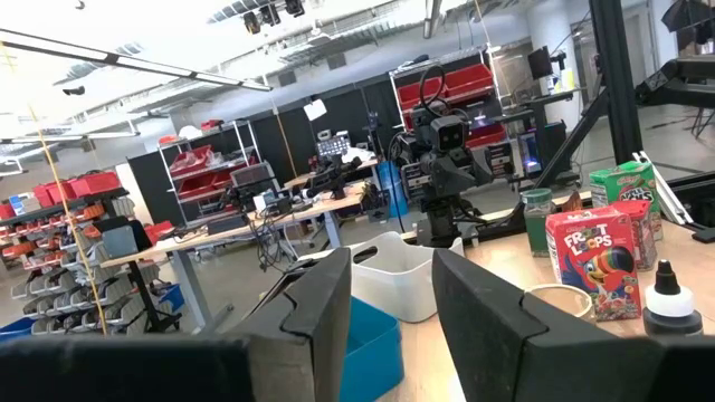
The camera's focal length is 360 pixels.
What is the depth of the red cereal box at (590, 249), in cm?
40.9
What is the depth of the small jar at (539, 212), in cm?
61.6
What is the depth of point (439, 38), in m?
4.612
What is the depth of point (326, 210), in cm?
210.6
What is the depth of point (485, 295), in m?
0.073
